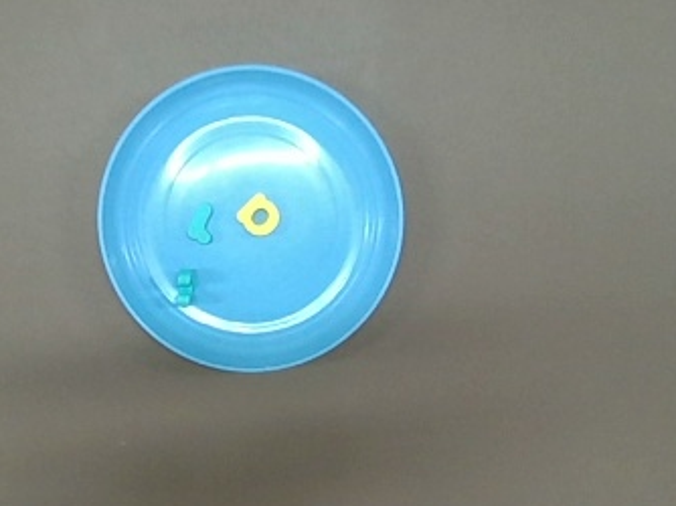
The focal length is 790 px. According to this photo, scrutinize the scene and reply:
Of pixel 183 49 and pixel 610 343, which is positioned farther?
pixel 610 343

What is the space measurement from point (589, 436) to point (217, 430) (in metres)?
0.265

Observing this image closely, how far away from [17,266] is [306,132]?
21.5 cm

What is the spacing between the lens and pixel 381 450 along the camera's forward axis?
0.554 metres

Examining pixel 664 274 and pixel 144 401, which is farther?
pixel 664 274

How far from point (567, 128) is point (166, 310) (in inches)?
11.63

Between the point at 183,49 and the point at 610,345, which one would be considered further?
the point at 610,345

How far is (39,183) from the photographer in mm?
512

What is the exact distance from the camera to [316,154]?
52.7cm

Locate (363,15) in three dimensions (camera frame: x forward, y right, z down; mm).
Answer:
(532, 15, -155)

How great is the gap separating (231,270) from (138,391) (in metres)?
0.108

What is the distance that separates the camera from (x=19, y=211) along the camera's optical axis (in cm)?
51.1

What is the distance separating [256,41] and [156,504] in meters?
0.326

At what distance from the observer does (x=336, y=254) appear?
20.96 inches

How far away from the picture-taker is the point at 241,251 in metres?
0.525

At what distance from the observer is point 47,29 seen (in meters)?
0.506

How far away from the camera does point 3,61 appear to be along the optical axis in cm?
50.4

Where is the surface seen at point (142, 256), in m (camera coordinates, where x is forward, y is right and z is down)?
(0.512, -0.130, 0.002)

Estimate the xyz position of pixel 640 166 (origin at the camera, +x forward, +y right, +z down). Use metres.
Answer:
(0.564, 0.202, -0.057)

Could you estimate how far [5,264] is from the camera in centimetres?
51.2
